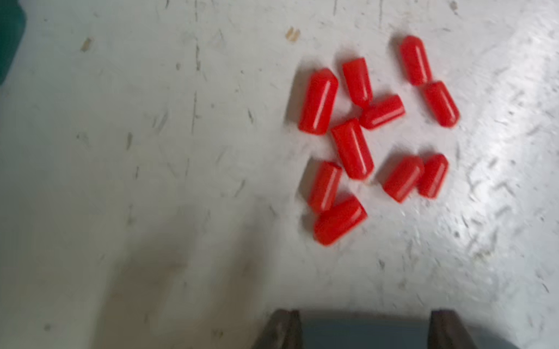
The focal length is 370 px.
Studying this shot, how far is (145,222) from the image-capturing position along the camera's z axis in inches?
6.33

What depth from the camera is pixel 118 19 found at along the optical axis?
0.462ft

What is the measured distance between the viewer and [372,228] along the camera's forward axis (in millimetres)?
155

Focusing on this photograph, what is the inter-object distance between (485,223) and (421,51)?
3.11 inches

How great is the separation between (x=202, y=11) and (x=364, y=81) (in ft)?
0.211

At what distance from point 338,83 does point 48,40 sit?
0.338ft

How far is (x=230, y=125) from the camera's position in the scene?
0.148 metres

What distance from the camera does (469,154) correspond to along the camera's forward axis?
14.3 cm

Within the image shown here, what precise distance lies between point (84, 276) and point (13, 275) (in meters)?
0.024

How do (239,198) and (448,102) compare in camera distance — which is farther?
(239,198)

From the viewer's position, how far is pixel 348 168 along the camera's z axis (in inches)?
5.63

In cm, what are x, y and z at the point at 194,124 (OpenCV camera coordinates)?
(-3.1, -1.9, 14.9)

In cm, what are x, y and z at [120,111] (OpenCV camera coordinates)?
(-5.6, -2.3, 15.0)

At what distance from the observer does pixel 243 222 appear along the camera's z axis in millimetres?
158

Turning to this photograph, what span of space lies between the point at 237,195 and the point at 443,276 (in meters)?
0.096

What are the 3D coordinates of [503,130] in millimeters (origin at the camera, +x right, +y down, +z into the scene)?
(96, -17, 139)

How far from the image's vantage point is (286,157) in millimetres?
150

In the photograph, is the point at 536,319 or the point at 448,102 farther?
the point at 536,319

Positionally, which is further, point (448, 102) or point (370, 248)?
point (370, 248)

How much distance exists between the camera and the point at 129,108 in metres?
0.149
